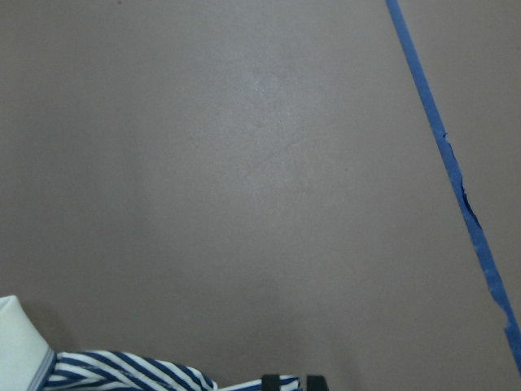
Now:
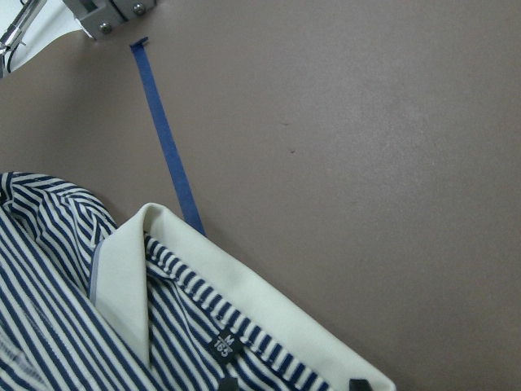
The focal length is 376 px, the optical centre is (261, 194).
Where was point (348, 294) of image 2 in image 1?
out of view
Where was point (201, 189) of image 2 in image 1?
out of view
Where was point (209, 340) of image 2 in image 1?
out of view
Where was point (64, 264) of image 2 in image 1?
out of view
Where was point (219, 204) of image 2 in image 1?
out of view
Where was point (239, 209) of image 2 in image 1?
out of view
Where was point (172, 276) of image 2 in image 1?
out of view
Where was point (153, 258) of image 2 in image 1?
out of view
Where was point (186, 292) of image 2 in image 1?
out of view
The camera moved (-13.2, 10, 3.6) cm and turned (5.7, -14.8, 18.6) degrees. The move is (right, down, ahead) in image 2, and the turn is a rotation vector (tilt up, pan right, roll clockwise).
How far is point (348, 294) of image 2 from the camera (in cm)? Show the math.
In image 1: out of view, so can't triangulate
Depth by eye ≈ 19.2 cm
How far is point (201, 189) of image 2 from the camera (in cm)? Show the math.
In image 1: out of view, so can't triangulate
Depth by eye ≈ 24.3 cm
